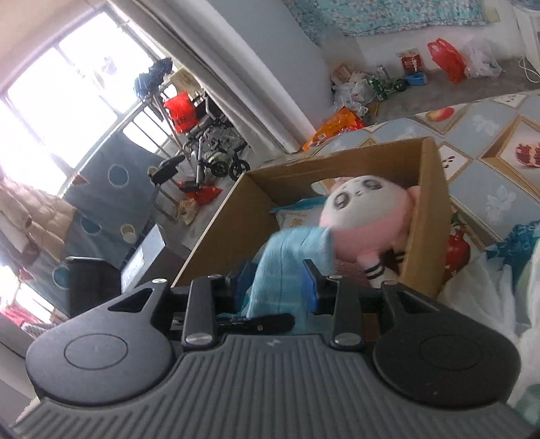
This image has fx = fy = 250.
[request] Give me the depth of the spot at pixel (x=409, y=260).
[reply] about 0.15 m
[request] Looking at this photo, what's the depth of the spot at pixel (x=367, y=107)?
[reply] about 1.44 m
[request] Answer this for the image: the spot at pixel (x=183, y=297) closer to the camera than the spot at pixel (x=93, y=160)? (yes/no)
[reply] yes
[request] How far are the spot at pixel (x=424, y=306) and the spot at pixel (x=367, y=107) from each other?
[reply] about 1.62 m
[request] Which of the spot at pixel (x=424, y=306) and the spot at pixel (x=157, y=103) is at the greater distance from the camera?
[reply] the spot at pixel (x=157, y=103)
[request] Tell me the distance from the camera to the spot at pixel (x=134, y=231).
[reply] about 2.04 m
